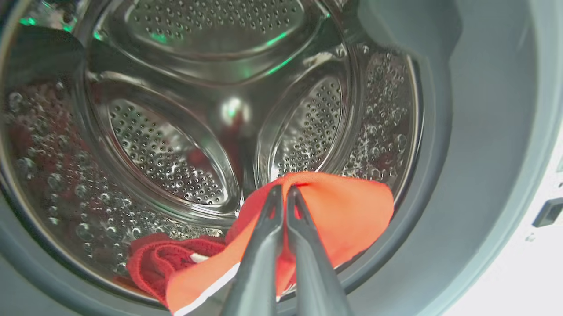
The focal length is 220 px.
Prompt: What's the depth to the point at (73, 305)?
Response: 147 millimeters

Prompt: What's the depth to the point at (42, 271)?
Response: 150 millimeters

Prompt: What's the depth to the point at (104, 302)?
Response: 164 millimeters

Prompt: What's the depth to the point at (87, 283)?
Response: 168 millimeters

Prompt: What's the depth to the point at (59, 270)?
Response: 162 millimeters

